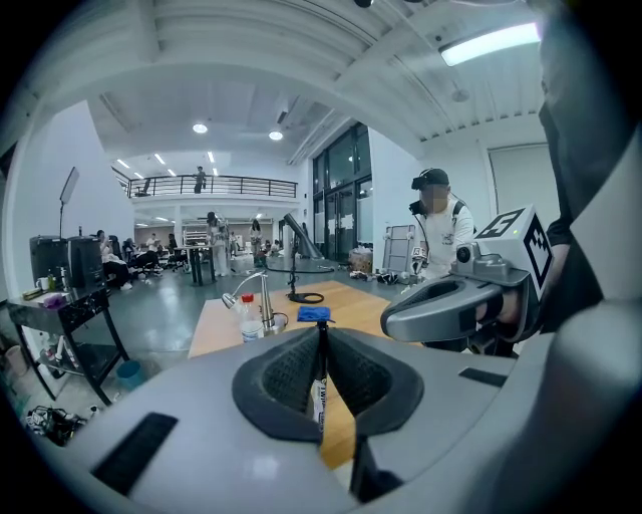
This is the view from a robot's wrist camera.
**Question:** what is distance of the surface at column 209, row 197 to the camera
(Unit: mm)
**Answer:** 4301 millimeters

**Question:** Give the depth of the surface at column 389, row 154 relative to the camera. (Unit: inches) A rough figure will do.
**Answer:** 108 inches

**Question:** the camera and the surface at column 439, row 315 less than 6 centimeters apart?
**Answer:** no

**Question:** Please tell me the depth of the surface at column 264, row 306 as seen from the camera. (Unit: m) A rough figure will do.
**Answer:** 0.59 meters

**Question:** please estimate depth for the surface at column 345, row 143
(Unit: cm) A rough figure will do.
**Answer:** 421 centimeters

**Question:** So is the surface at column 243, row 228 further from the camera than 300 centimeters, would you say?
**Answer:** yes

